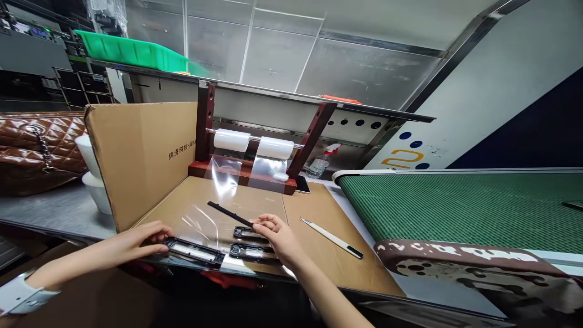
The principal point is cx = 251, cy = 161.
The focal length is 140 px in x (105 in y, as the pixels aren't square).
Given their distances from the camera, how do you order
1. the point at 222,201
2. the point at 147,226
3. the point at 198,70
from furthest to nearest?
the point at 198,70 > the point at 222,201 > the point at 147,226

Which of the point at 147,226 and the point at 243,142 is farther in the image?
the point at 243,142

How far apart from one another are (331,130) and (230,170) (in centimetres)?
51.5

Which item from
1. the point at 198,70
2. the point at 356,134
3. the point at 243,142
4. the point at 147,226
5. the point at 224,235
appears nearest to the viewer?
the point at 147,226

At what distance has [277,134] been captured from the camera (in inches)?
28.56

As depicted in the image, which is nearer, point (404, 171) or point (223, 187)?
point (223, 187)

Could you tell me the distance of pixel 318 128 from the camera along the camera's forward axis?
42.5cm

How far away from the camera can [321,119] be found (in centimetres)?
41.0

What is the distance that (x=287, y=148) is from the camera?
0.469 m

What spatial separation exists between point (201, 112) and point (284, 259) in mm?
514

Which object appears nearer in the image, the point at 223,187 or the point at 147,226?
the point at 147,226

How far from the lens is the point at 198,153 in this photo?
1.775 ft

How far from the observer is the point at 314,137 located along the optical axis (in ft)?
1.457

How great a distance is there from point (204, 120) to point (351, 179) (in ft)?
1.966

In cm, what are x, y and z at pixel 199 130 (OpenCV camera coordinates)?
(-17.6, -14.2, 48.4)

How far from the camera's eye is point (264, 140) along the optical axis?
470 mm

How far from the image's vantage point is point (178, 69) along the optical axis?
0.503 m

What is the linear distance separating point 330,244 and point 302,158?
315 mm

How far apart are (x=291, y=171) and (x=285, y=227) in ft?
0.977

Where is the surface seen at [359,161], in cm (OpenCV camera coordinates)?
(53.0, -0.2, 69.0)

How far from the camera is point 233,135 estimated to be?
0.472 metres

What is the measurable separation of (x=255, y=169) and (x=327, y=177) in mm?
458

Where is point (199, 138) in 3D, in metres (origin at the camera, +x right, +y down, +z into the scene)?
(-0.183, -0.109, 0.504)
